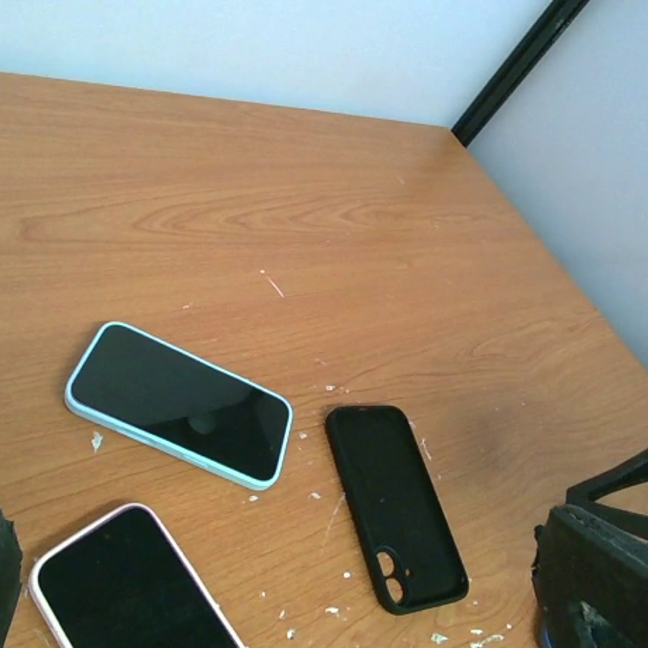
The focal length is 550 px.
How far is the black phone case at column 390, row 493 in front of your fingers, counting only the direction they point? 25.6 cm forward.
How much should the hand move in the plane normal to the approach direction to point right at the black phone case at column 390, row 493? The gripper should go 8.7 cm right and 20.6 cm down.
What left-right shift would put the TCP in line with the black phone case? Approximately 8.7 cm right.
